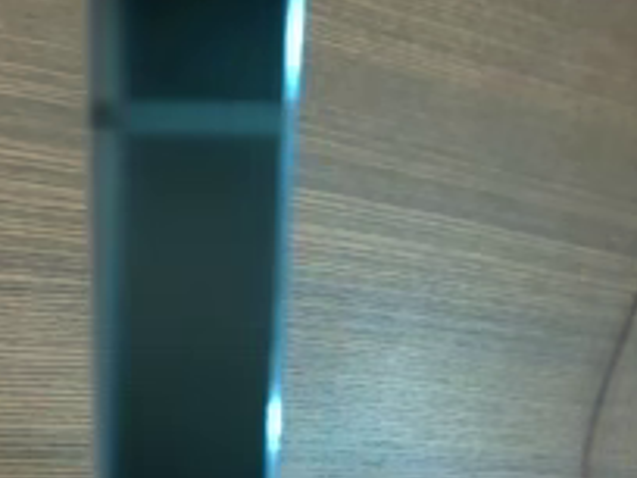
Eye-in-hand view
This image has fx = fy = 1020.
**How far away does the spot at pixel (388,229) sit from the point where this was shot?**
About 40.3 centimetres

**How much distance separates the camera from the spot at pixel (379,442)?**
About 40.0 centimetres

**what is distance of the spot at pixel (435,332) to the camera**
About 41.6 centimetres

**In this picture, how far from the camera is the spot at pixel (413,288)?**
About 41.0 centimetres

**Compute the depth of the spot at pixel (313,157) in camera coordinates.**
About 38.4 centimetres

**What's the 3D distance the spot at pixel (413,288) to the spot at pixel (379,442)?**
About 6.1 centimetres

